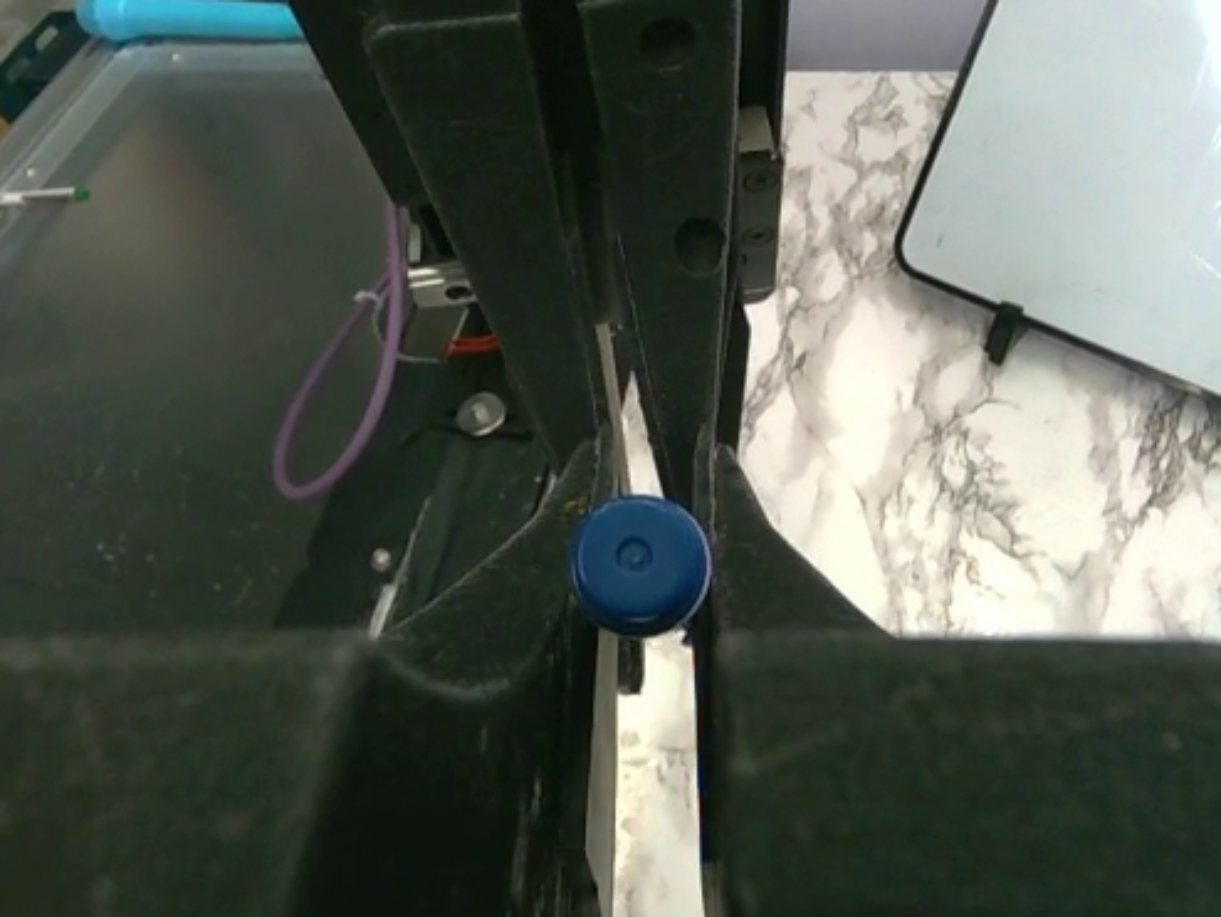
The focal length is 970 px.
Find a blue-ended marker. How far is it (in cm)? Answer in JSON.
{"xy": [638, 554], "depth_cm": 9.2}
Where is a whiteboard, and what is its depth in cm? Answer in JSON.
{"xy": [1217, 166], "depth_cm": 49.5}
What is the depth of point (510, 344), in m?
0.15
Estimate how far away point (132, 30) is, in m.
0.90
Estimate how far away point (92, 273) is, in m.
0.72
